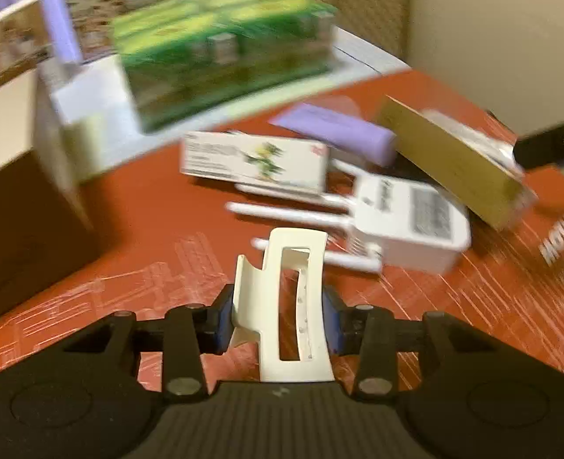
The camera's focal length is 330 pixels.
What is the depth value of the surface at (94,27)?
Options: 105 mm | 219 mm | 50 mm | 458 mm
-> 458 mm
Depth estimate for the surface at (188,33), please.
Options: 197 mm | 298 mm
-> 298 mm
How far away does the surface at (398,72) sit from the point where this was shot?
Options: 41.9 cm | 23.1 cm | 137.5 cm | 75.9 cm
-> 41.9 cm
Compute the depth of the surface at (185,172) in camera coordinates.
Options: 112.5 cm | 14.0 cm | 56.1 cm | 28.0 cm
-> 28.0 cm
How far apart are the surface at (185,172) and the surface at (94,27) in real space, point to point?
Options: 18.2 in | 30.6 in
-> 18.2 in
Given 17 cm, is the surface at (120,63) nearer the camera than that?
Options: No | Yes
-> No
